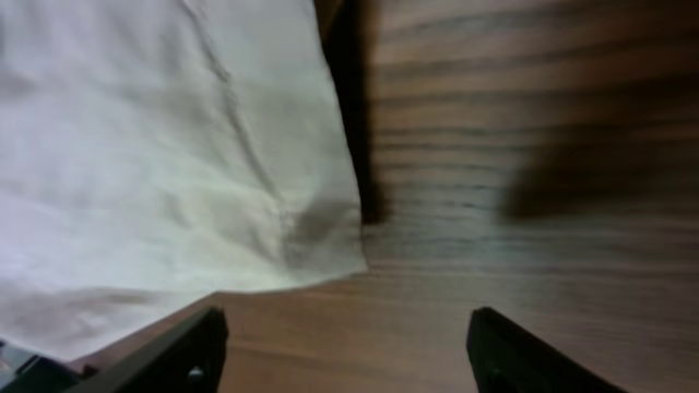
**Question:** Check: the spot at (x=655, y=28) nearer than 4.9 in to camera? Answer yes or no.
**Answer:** Yes.

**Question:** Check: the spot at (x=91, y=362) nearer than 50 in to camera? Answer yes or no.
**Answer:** Yes.

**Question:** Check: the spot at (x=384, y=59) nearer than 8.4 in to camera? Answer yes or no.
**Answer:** Yes.

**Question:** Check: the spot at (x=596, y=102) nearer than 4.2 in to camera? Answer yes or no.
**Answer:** Yes.

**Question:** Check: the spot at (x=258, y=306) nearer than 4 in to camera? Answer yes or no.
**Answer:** No.

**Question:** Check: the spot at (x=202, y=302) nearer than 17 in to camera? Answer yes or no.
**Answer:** Yes.

